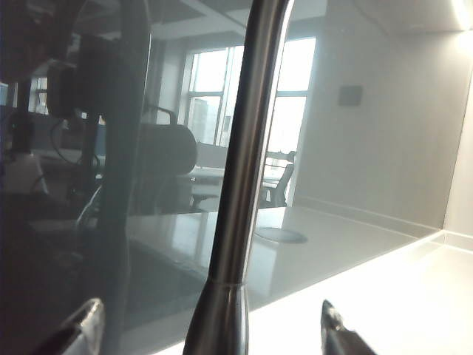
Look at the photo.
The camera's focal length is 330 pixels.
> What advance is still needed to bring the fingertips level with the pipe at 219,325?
2.6 inches ahead.
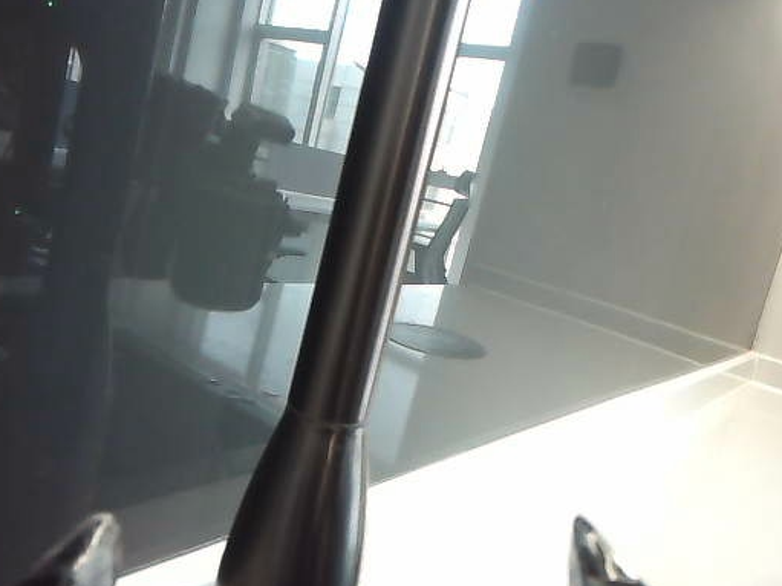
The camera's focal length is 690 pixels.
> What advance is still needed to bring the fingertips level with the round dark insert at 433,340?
10.4 inches ahead.
